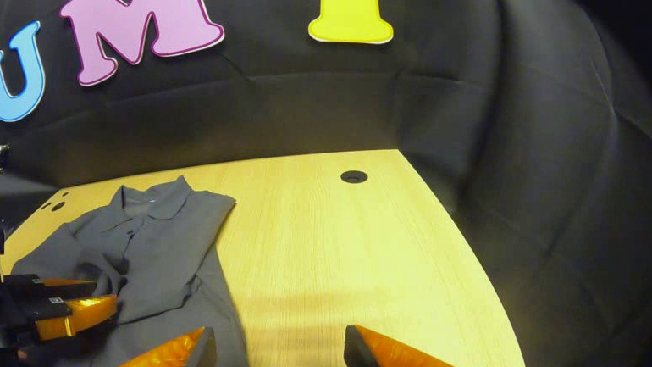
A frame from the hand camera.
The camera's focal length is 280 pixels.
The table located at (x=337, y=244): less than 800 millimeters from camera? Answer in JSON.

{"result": true}

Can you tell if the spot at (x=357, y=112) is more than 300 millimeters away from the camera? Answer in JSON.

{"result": true}

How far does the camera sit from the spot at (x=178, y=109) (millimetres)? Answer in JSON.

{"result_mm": 535}

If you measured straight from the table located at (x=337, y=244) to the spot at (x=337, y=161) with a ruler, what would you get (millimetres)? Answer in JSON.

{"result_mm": 306}

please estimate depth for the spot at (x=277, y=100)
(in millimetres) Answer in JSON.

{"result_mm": 565}

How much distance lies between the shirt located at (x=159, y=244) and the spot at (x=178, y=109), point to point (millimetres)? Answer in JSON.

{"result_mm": 357}

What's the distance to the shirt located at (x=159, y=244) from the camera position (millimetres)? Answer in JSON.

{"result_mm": 369}

